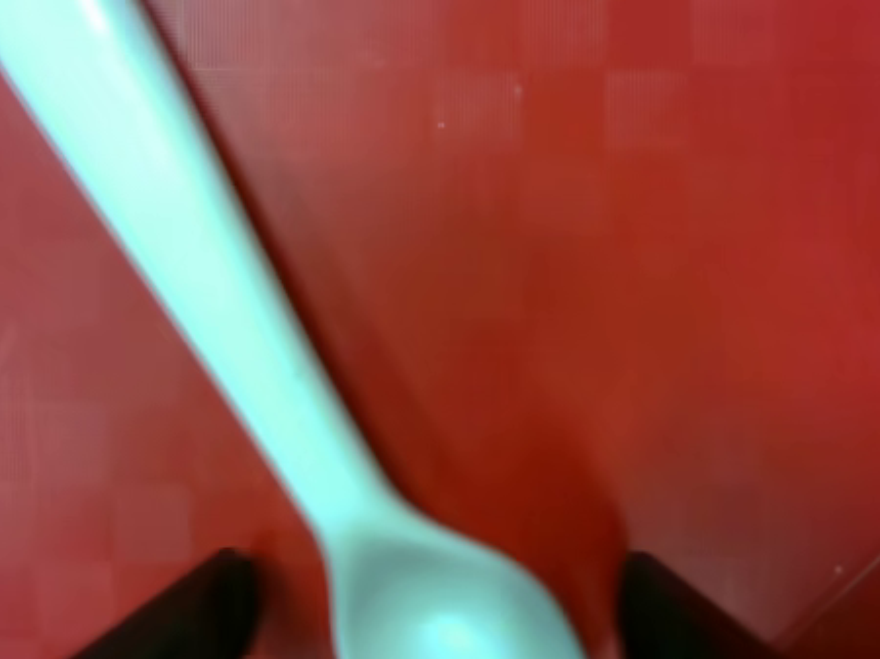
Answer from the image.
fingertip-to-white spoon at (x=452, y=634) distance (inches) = 0.3
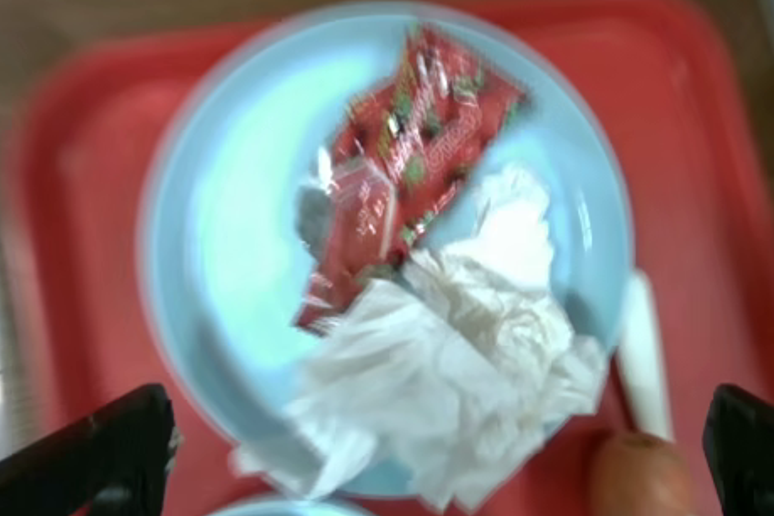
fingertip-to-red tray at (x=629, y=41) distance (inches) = 8.9
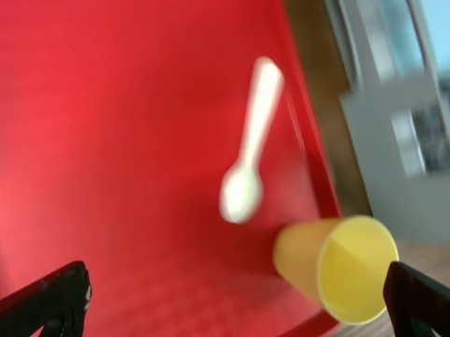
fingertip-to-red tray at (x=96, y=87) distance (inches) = 8.4
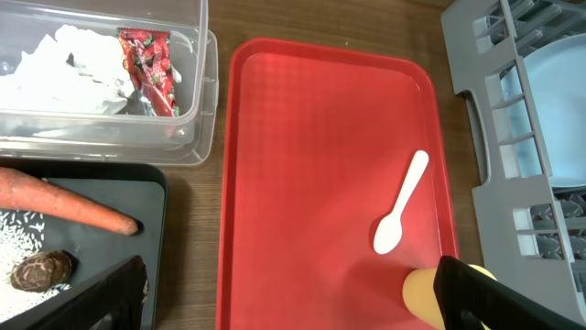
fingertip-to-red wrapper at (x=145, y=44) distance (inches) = 13.2
